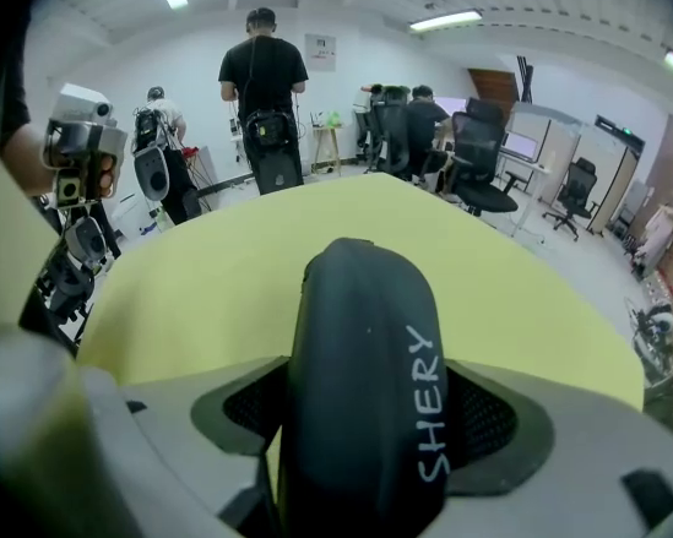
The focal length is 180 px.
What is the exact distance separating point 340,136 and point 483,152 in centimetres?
251.8

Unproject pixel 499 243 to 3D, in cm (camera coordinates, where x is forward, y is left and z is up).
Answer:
(23.7, -26.6, 4.4)

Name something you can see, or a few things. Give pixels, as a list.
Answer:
- person [260,82]

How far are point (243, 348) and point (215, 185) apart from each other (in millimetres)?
3510

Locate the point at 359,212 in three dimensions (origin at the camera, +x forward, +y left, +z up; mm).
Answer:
(300, -38, 94)

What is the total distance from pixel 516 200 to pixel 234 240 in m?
3.917

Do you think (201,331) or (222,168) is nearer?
(201,331)

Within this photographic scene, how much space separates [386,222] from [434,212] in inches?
4.11

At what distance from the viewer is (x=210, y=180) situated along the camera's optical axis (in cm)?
262.7

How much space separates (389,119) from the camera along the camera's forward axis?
50.95 inches

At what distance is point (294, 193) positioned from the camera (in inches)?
13.60

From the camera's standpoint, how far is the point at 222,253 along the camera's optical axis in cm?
24.4

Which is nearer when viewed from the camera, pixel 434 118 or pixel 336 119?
pixel 434 118

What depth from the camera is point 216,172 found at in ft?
8.549

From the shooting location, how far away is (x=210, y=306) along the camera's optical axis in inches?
7.32

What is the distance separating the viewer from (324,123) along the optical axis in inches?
96.62

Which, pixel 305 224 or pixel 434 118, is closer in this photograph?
pixel 305 224

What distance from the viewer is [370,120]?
1.722m
